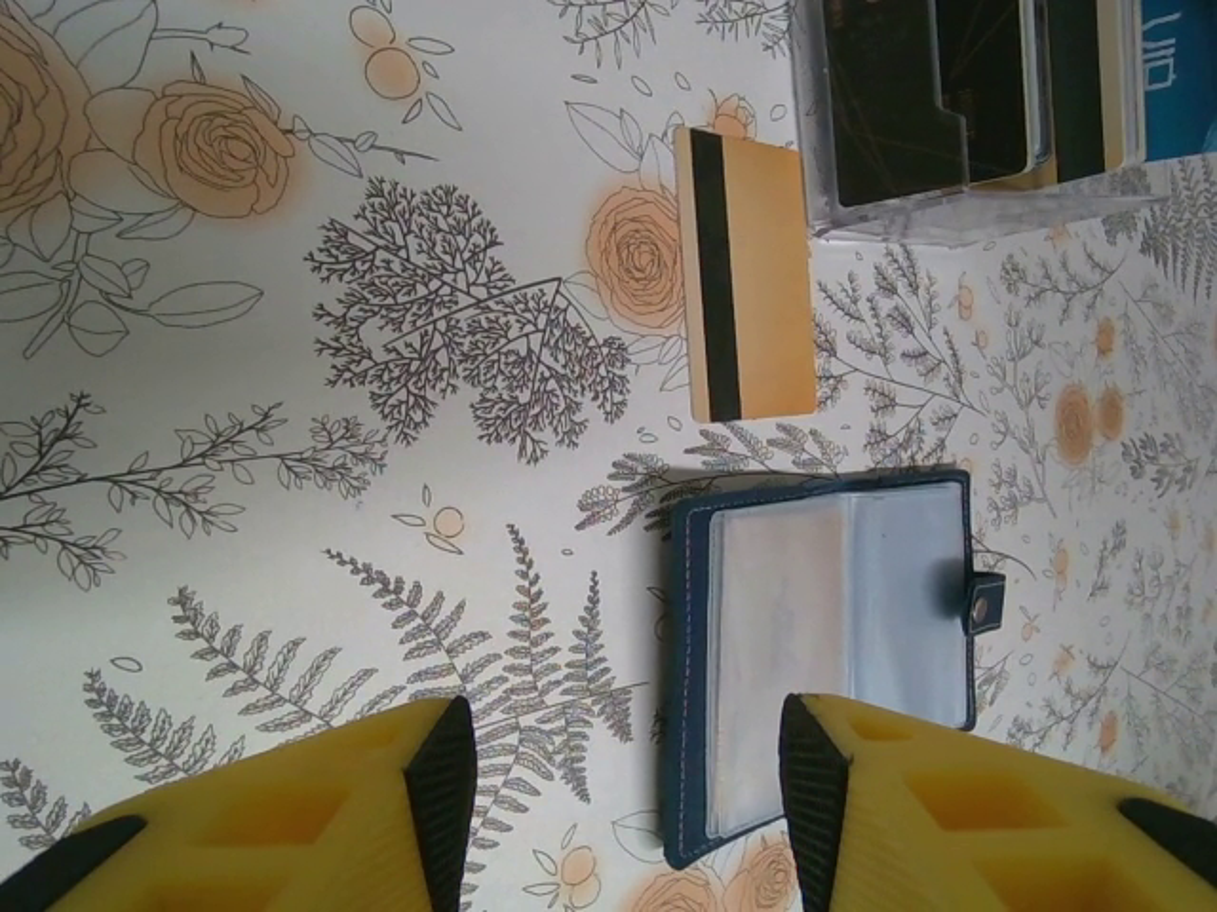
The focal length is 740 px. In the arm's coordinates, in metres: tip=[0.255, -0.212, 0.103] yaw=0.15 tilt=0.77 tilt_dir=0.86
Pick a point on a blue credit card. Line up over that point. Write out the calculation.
Blue credit card: pixel (1176, 52)
Going straight down, the gripper lands at: (392, 619)
Error right in the picture ≈ 0.204 m
Error up in the picture ≈ 0.153 m
Picture right, in the arm's axes = (cos(yaw), sin(yaw)) = (cos(0.15), sin(0.15)) = (0.989, 0.149)
Picture up, in the arm's axes = (-sin(yaw), cos(yaw)) = (-0.149, 0.989)
Move = error right × picture right + error up × picture up = 0.204 × (0.989, 0.149) + 0.153 × (-0.149, 0.989) = (0.179, 0.182) m
Goal = tip + move = (0.255, -0.212) + (0.179, 0.182) = (0.434, -0.030) m
Length of the move = √(0.179² + 0.182²) = 0.255 m
Lined up to begin with (within 0.02 m)? 0.255 ≥ 0.02, so no
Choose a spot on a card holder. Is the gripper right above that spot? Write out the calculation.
Card holder: pixel (818, 588)
Going straight down, the gripper lands at: (392, 619)
Error right in the picture ≈ 0.132 m
Error up in the picture ≈ -0.006 m (measured parallel to the ground, though from here the point appears above the landing spot)
Picture right, in the arm's axes = (cos(yaw), sin(yaw)) = (cos(0.15), sin(0.15)) = (0.989, 0.149)
Picture up, in the arm's axes = (-sin(yaw), cos(yaw)) = (-0.149, 0.989)
Move = error right × picture right + error up × picture up = 0.132 × (0.989, 0.149) + (-0.006) × (-0.149, 0.989) = (0.131, 0.014) m
Goal = tip + move = (0.255, -0.212) + (0.131, 0.014) = (0.386, -0.198) m
Length of the move = √(0.131² + 0.014²) = 0.132 m
Lined up (within 0.02 m)? 0.132 ≥ 0.02, so no
